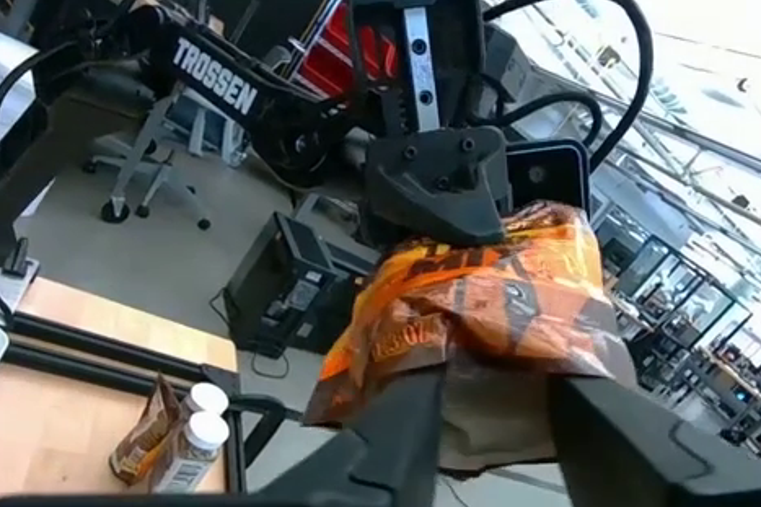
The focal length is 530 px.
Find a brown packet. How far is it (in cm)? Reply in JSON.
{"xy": [134, 455], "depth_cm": 57.0}
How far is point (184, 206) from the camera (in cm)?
294.5
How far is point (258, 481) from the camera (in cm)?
179.4
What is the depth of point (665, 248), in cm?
489.8
